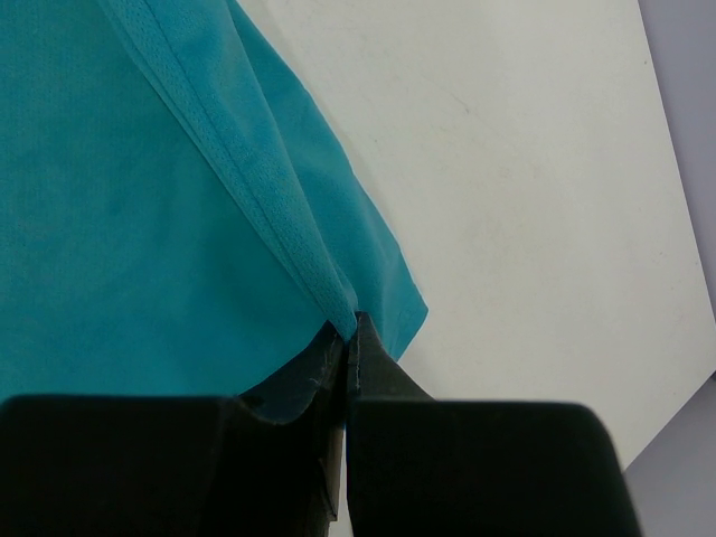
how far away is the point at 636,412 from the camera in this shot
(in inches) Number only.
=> 14.5
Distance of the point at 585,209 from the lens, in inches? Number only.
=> 11.6
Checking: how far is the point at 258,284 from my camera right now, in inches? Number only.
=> 8.2
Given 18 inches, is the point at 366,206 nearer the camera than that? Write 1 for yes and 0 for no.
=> 1
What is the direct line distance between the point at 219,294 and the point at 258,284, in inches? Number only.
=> 0.7
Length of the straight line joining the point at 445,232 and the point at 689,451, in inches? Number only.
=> 13.7
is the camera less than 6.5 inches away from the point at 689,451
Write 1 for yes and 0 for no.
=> 0
